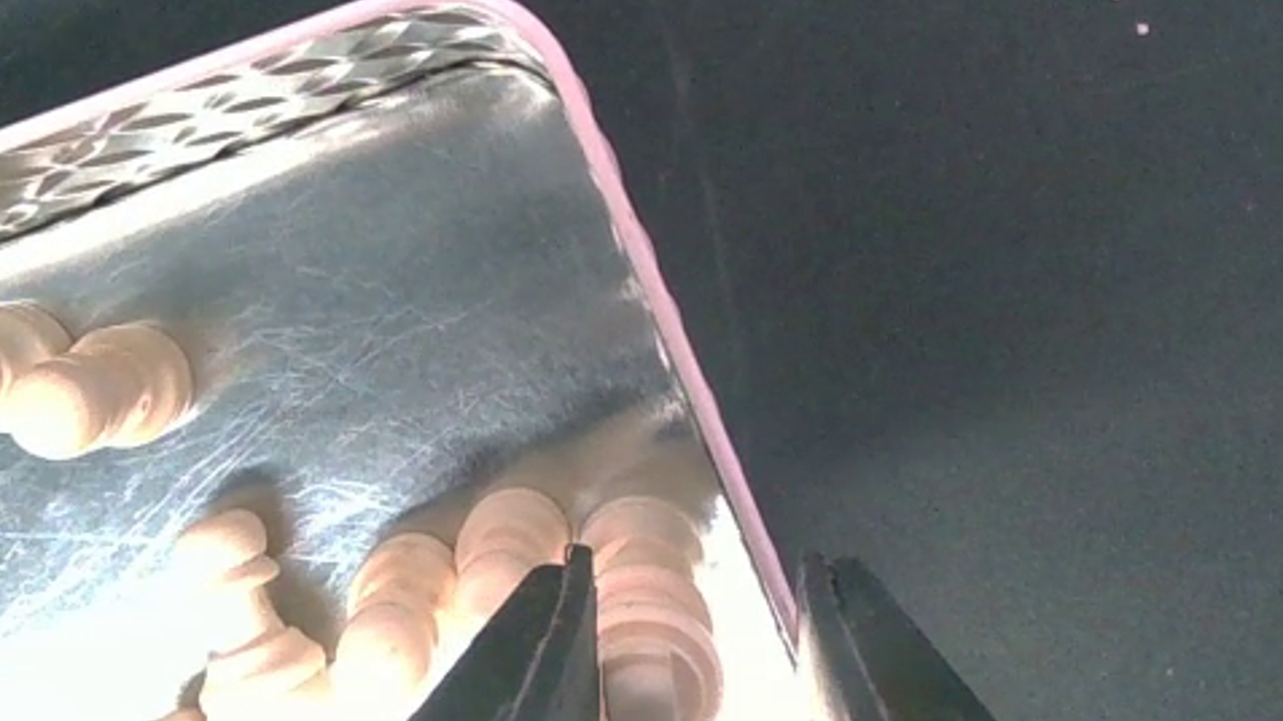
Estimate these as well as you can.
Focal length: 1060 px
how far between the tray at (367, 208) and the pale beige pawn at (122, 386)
1.4 inches

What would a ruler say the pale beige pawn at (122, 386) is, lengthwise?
0.9 inches

